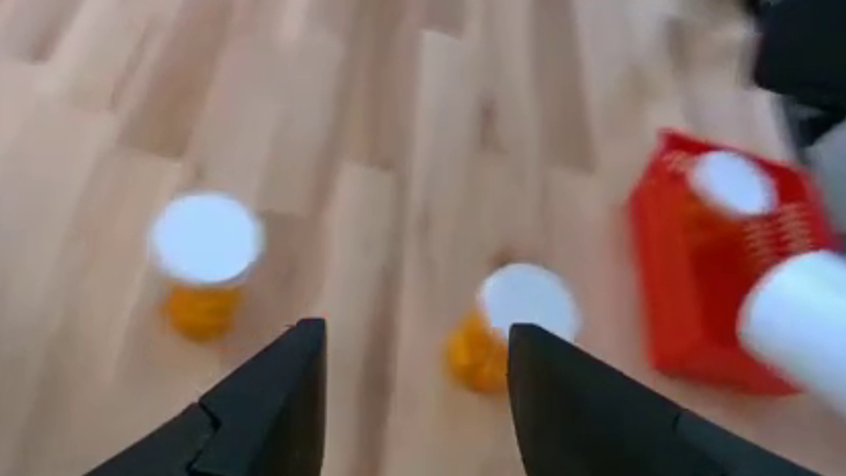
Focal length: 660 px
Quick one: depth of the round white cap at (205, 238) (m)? about 0.277m
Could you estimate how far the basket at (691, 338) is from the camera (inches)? about 13.8in
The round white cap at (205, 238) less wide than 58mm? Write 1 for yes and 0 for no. 1
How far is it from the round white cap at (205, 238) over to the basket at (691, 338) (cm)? about 25.8cm
